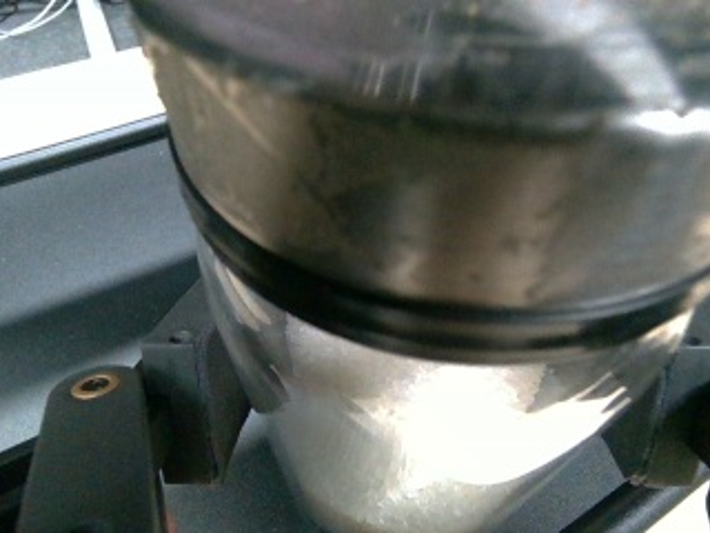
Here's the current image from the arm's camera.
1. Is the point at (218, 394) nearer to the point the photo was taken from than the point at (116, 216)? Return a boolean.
True
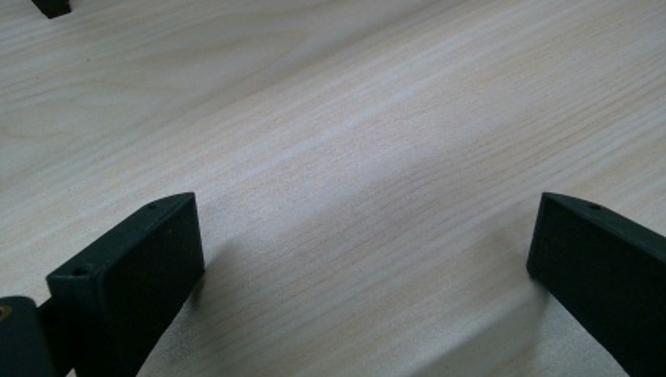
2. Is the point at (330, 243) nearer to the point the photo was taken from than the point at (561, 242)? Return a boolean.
False
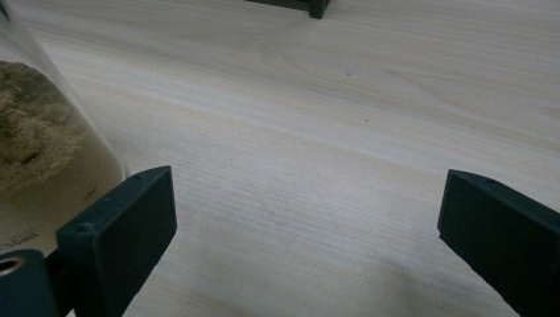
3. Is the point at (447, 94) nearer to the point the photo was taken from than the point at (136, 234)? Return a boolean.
False
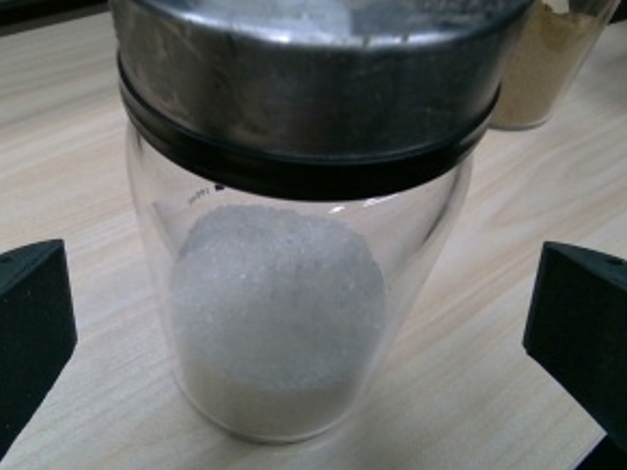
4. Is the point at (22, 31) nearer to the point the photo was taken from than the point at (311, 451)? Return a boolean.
False
